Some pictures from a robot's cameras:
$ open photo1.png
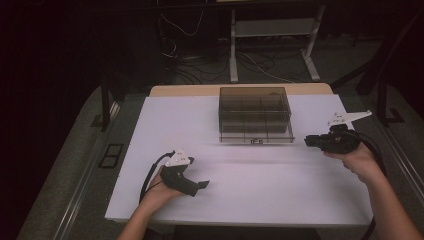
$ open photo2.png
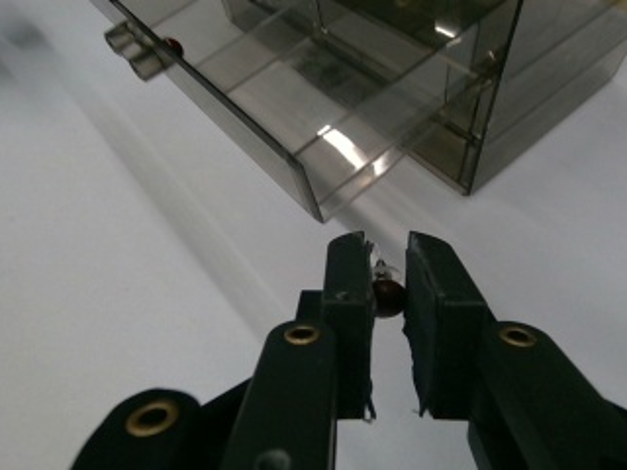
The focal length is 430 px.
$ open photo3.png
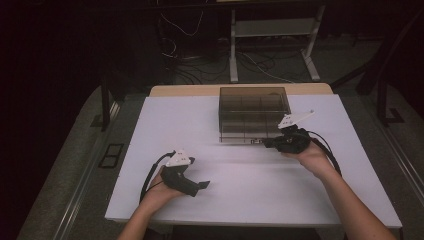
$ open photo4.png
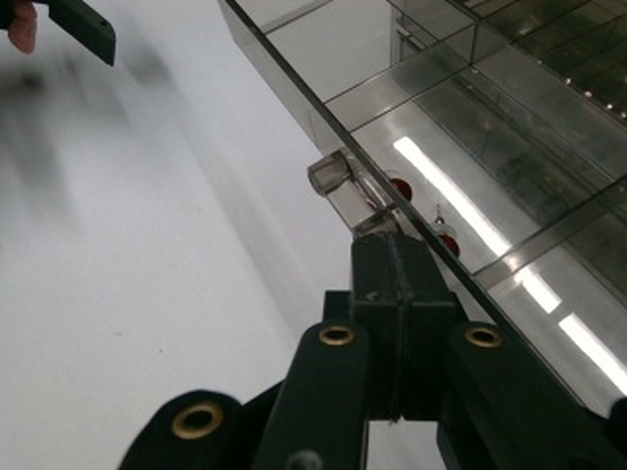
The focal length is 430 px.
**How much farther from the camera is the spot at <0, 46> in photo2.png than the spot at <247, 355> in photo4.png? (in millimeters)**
176 mm.

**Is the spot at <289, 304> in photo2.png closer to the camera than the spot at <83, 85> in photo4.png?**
Yes.

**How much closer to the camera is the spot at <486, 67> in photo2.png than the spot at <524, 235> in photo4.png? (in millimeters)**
39 mm.

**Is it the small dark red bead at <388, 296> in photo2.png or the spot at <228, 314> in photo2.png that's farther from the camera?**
The spot at <228, 314> in photo2.png.

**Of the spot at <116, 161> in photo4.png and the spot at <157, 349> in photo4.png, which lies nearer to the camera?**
The spot at <157, 349> in photo4.png.

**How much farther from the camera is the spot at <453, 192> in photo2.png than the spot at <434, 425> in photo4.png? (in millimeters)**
62 mm.

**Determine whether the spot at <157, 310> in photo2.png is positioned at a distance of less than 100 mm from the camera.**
No.

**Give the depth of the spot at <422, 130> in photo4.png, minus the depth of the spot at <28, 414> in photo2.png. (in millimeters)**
45 mm.

